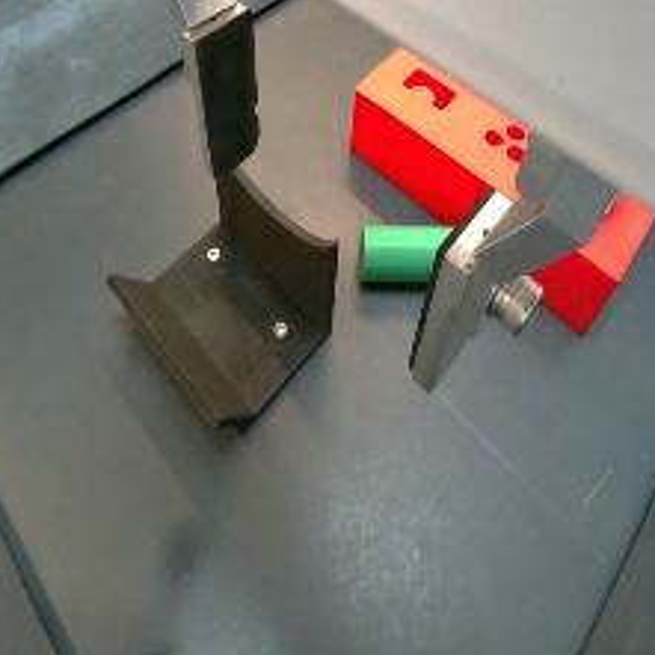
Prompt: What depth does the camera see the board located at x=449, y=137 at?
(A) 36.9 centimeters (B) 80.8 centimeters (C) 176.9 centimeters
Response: (A) 36.9 centimeters

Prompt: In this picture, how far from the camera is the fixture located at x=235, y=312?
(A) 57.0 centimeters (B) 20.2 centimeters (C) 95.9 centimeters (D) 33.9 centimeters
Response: (D) 33.9 centimeters

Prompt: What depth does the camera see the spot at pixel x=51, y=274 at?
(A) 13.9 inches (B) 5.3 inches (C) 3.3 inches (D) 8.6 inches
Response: (A) 13.9 inches

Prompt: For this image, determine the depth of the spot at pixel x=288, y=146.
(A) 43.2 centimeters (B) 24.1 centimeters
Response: (A) 43.2 centimeters

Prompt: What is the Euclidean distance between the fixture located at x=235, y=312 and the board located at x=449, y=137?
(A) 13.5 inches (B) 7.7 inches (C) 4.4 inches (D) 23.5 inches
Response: (B) 7.7 inches

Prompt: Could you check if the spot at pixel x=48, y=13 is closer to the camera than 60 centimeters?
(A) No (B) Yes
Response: (B) Yes

